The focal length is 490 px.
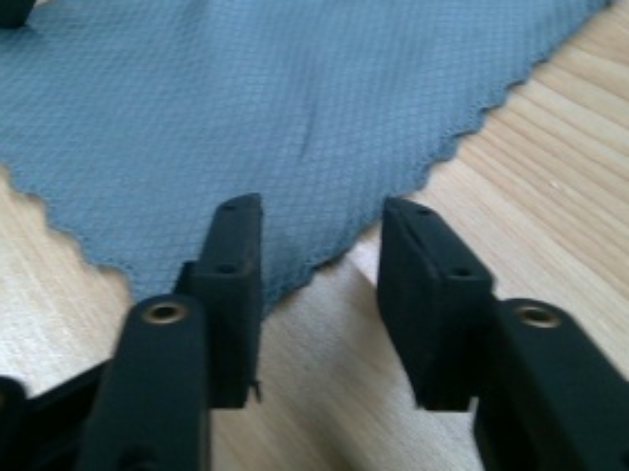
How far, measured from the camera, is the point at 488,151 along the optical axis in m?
0.137

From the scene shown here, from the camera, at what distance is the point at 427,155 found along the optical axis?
13.1 centimetres

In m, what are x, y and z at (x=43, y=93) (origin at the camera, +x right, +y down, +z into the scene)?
(-0.076, -0.040, 0.130)

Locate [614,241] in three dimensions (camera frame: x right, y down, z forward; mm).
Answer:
(75, 1, 127)

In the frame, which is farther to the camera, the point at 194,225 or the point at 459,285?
the point at 194,225

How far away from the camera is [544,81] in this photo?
15.2cm

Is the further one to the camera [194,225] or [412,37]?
[412,37]

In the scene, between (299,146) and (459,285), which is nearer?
(459,285)

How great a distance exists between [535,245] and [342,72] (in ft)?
0.230

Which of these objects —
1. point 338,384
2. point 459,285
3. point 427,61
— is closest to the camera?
point 459,285

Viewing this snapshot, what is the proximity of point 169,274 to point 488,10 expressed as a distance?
0.132 meters

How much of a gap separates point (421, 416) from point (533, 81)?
0.350 feet

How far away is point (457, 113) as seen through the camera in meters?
0.138

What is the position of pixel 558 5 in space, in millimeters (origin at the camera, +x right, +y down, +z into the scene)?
(81, -77, 164)

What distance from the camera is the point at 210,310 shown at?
0.069 metres

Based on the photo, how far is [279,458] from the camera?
96 mm

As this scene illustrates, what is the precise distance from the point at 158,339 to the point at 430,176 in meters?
0.091

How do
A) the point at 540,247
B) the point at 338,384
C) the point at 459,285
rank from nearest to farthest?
the point at 459,285
the point at 338,384
the point at 540,247

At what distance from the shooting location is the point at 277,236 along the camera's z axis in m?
0.118

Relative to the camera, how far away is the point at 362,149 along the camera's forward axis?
13.0 centimetres

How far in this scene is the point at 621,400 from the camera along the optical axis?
55 mm

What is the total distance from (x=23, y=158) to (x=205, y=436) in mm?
102

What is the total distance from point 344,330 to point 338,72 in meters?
0.075
